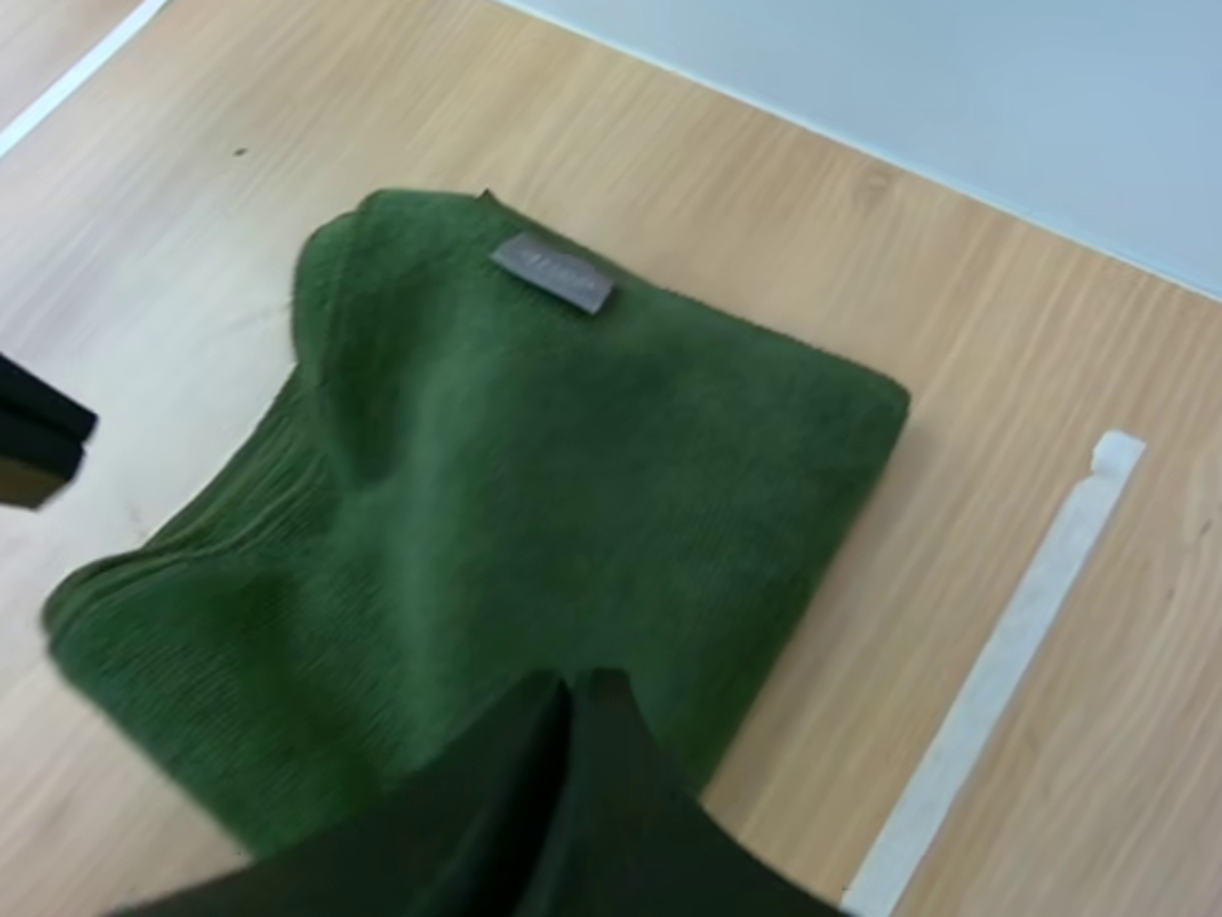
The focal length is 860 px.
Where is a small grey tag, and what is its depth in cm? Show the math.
Pixel: (560, 272)
Opposite edges: (502, 244), (607, 297)
Span in the image = √((607 - 502)² + (297 - 244)²) = 118 px
Physical span ≈ 3.5 cm
Depth = focal length · physical span / span in the image = 860 · 3.5 / 118 = 25.5 cm
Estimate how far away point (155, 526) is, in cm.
28.7
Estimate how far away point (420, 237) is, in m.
0.26
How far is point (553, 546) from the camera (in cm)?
23.3
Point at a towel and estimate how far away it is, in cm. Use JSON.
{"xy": [500, 478], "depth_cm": 23.8}
